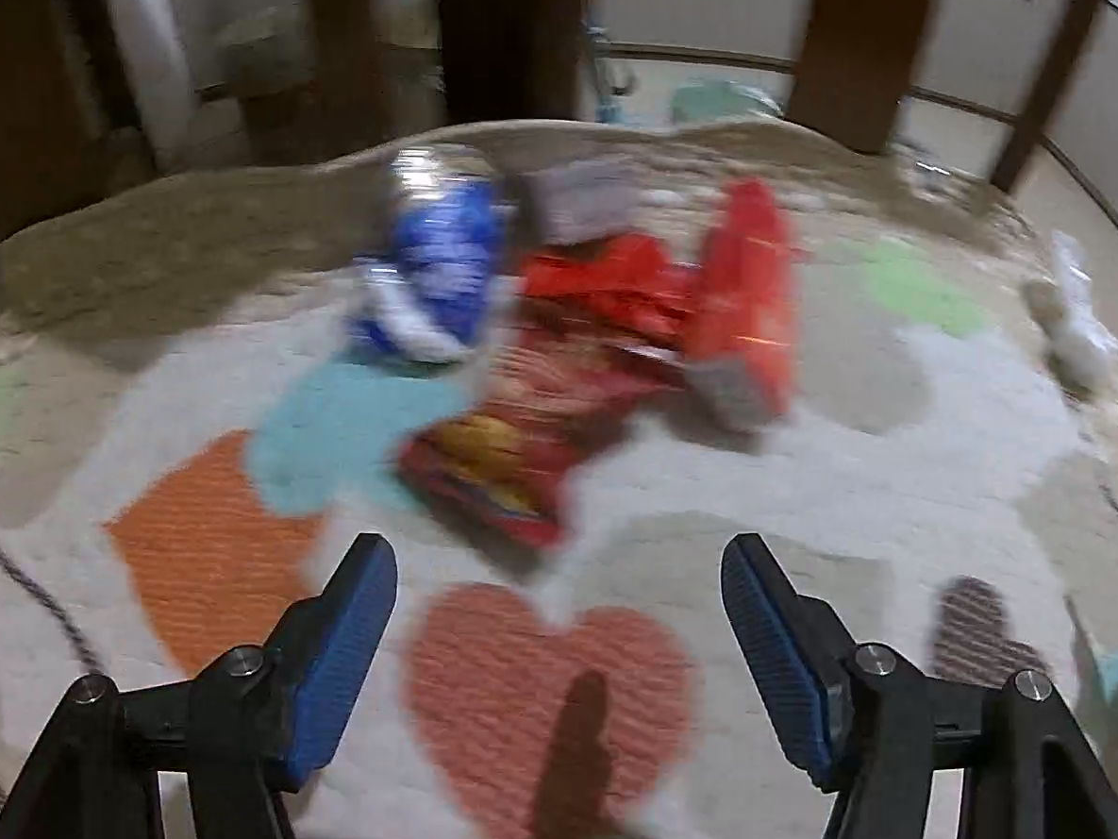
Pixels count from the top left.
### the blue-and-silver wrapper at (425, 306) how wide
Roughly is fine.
46 mm.

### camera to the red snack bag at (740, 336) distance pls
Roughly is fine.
192 mm.

